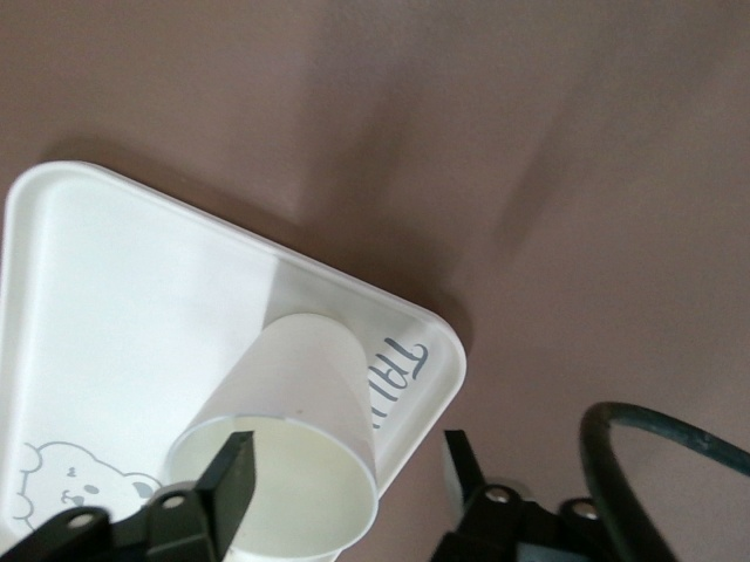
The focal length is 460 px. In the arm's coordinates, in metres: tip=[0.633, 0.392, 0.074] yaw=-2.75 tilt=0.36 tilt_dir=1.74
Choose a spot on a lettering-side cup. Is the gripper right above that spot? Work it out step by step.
Lettering-side cup: pixel (295, 389)
Going straight down, the gripper lands at: (359, 375)
Gap right in the picture ≈ -0.017 m
Gap up in the picture ≈ 0.023 m (measured in the arm's xy plane; from this camera angle, the point appears below the landing spot)
Picture right, in the arm's axes = (cos(yaw), sin(yaw)) = (cos(-2.75), sin(-2.75)) = (-0.924, -0.382)
Picture up, in the arm's axes = (-sin(yaw), cos(yaw)) = (0.382, -0.924)
Move = gap right · picture right + gap up · picture up = -0.017 · (-0.924, -0.382) + 0.023 · (0.382, -0.924) = (0.024, -0.015) m
Target = tip + move = (0.633, 0.392) + (0.024, -0.015) = (0.657, 0.377) m
Length of the move = √(0.024² + (-0.015)²) = 0.028 m
Lined up (within 0.02 m)? 0.028 ≥ 0.02, so no
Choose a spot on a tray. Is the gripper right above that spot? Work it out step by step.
Tray: pixel (136, 295)
Going straight down, the gripper lands at: (359, 375)
Gap right in the picture ≈ -0.112 m
Gap up in the picture ≈ 0.023 m
Picture right, in the arm's axes = (cos(yaw), sin(yaw)) = (cos(-2.75), sin(-2.75)) = (-0.924, -0.382)
Picture up, in the arm's axes = (-sin(yaw), cos(yaw)) = (0.382, -0.924)
Move = gap right · picture right + gap up · picture up = -0.112 · (-0.924, -0.382) + 0.023 · (0.382, -0.924) = (0.112, 0.022) m
Target = tip + move = (0.633, 0.392) + (0.112, 0.022) = (0.745, 0.414) m
Length of the move = √(0.112² + 0.022²) = 0.114 m
Lined up (within 0.02 m)? 0.114 ≥ 0.02, so no
